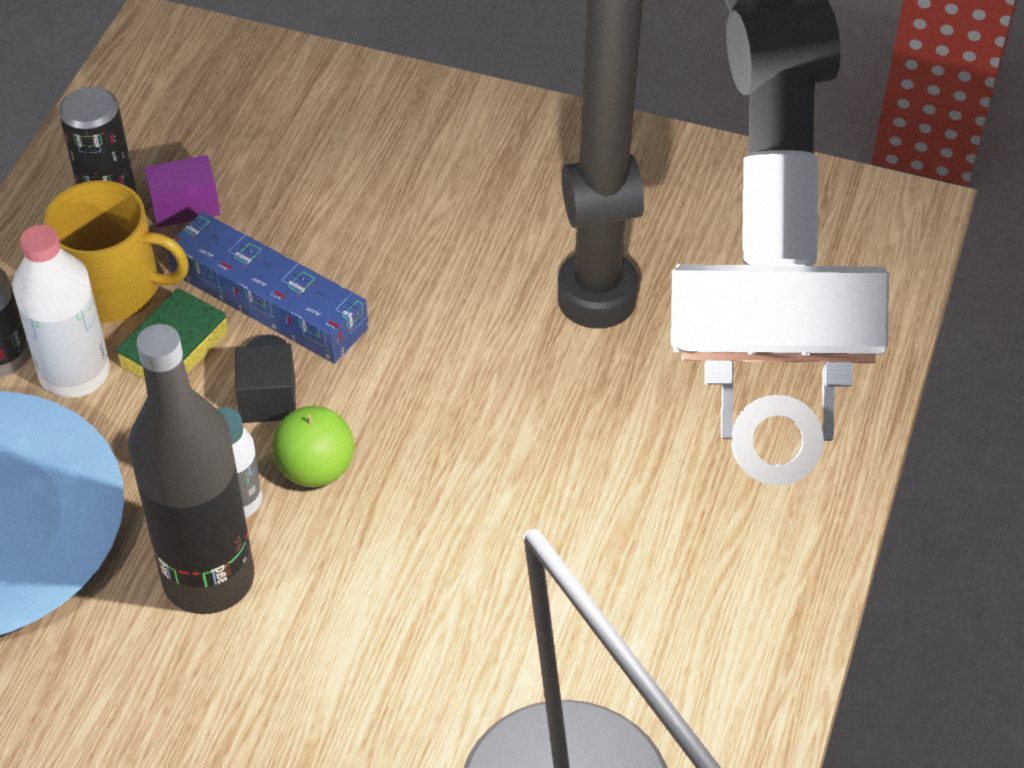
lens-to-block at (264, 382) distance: 1.73 m.
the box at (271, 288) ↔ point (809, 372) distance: 0.48 m.
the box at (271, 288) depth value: 1.81 m.
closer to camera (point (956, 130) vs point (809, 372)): Point (809, 372).
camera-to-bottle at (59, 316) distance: 1.70 m.
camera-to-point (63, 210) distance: 1.82 m.
